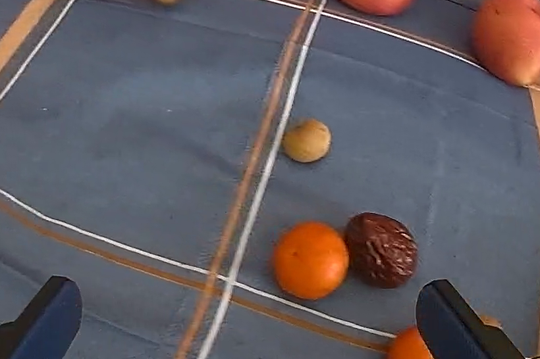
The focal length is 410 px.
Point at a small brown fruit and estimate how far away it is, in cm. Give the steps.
Pixel: (305, 141)
Opposite edges: (287, 154), (328, 129)
Span in pixels = √((328 − 287)² + (154 − 129)²) = 48 px
True span ≈ 2.7 cm
Distance from the camera = focal length × true span ÷ span in pixels = 410 × 2.7 ÷ 48 = 23.1 cm
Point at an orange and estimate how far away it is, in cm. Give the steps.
Pixel: (309, 257)
Opposite edges: (310, 221), (310, 299)
Span in pixels = 299 − 221 = 78 px
True span ≈ 3.7 cm
Distance from the camera = focal length × true span ÷ span in pixels = 410 × 3.7 ÷ 78 = 19.4 cm
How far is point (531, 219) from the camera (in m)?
0.213
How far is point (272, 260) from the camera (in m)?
0.204
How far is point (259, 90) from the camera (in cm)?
25.8
